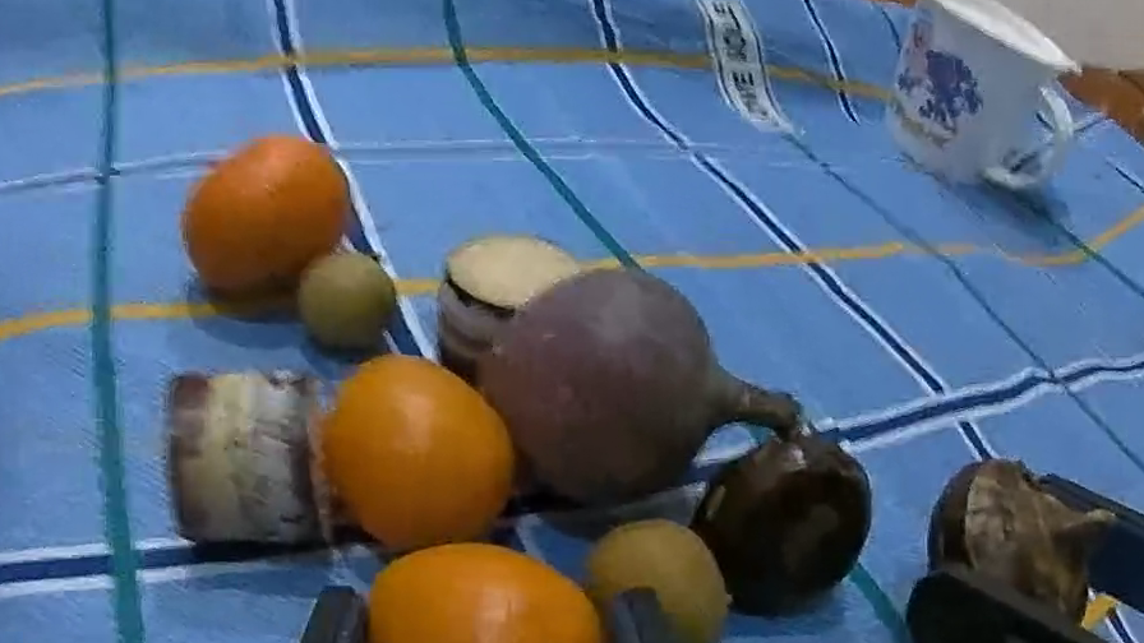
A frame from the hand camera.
Input: Moving from the white mug to the dark brown fruit near (780, 517), does the horizontal pixel coordinate increase?
Output: no
Input: If a torch held at the camera lights two identical objects, which ends up lit more strongly, the dark brown fruit near (780, 517) or the white mug?
Output: the dark brown fruit
Input: Does a push to the right in the image carry the dark brown fruit near (780, 517) away from or toward the small green fruit near (347, 297)?
Output: away from
Input: Of the statements the white mug is nearer or the small green fruit near (347, 297) is nearer, regarding closeness to the lens, which one is an error?
Output: the white mug is nearer
Input: Should the operator aim the camera further right or left to push the white mug out of the frame sooner?
Output: left
